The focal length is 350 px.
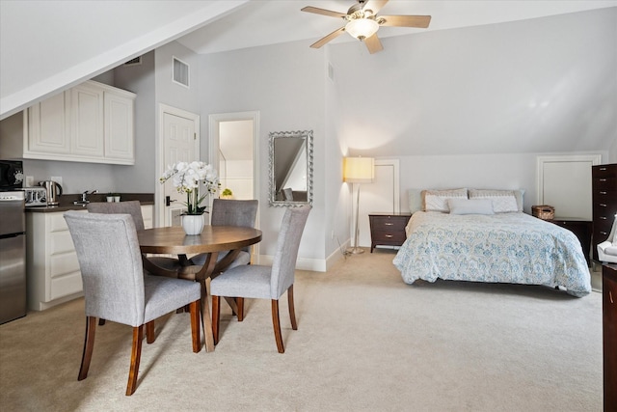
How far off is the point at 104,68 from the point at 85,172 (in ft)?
5.81

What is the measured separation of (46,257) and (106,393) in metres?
1.72

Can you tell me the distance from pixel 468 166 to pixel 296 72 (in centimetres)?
318

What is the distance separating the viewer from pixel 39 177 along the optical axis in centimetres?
339

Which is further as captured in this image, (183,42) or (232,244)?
(183,42)

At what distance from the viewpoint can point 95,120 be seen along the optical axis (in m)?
3.64

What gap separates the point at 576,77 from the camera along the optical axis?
14.4 feet

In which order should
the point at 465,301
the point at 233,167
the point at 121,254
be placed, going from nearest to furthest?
the point at 121,254 < the point at 465,301 < the point at 233,167

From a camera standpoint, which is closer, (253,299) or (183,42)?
(253,299)

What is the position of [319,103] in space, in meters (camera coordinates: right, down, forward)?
(0.13, -1.24, 4.28)

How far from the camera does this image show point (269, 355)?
2.22m

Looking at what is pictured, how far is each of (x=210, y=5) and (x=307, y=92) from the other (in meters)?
1.65

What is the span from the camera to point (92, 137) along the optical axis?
3605 millimetres

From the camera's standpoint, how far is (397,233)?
553 centimetres

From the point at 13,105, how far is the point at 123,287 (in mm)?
1546

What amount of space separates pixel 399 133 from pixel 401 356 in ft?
13.1

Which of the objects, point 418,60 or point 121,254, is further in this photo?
point 418,60

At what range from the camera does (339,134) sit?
5.22 metres

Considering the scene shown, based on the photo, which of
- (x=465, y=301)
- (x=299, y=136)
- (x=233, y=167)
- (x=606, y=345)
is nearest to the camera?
(x=606, y=345)

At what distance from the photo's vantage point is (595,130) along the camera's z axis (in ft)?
16.1

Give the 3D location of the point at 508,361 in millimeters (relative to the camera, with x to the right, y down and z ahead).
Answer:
(1225, 950, 2152)

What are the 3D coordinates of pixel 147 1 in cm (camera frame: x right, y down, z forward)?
(-111, -140, 241)

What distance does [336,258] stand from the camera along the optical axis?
4.99 meters
